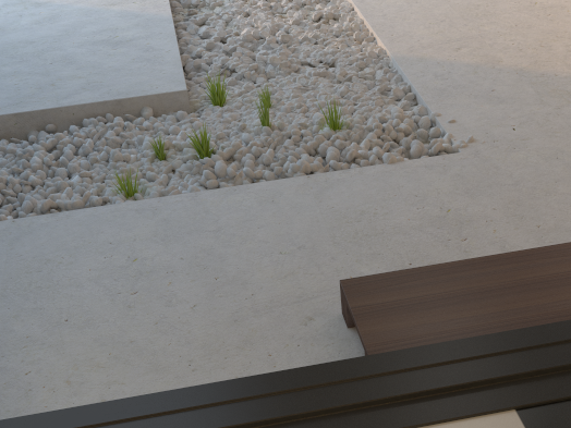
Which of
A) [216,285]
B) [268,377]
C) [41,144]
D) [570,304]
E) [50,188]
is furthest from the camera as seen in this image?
[41,144]

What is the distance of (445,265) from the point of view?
7.80ft

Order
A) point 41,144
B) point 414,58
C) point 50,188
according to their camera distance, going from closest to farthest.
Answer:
point 50,188 → point 41,144 → point 414,58

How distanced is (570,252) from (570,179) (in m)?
0.60

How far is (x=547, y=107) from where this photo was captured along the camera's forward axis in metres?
3.39

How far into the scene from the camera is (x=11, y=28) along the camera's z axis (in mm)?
4454

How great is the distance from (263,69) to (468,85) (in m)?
0.83

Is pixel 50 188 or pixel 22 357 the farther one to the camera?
pixel 50 188

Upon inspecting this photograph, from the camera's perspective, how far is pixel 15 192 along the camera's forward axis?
10.5 ft

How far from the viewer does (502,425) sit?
1.80 m

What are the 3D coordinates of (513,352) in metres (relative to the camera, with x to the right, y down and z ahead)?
(0.48, 0.29, 1.97)

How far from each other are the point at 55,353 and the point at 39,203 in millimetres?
858

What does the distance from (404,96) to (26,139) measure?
141 cm

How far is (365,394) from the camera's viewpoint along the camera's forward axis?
1.90 metres

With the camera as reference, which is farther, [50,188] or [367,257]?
[50,188]

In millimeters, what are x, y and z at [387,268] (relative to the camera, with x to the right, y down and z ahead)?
(274, 146, 2575)

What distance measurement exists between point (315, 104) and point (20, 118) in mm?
1071

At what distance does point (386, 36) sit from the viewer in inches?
163

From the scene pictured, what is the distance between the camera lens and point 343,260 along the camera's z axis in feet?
8.63

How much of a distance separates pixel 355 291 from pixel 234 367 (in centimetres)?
34

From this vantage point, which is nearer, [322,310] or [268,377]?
[268,377]

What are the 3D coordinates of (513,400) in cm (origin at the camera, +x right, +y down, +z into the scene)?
(45, 37, 185)

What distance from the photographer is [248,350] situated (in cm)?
231
